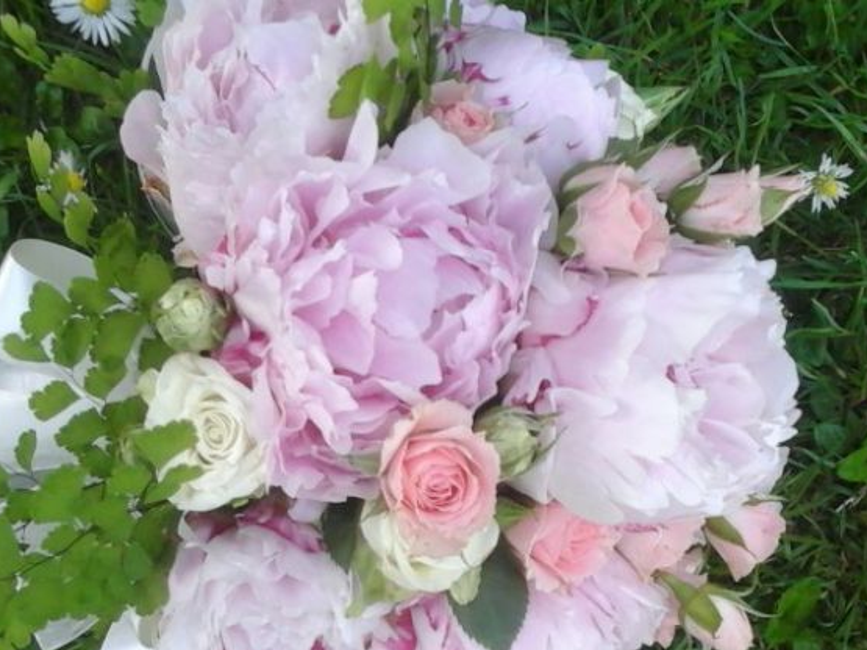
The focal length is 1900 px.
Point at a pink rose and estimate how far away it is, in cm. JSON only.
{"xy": [439, 478], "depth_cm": 50.2}
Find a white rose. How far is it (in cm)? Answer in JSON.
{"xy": [213, 430], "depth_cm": 52.1}
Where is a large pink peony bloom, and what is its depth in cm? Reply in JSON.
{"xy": [374, 291], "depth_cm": 51.0}
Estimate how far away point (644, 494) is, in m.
0.53
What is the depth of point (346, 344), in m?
0.52
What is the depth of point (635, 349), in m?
0.52
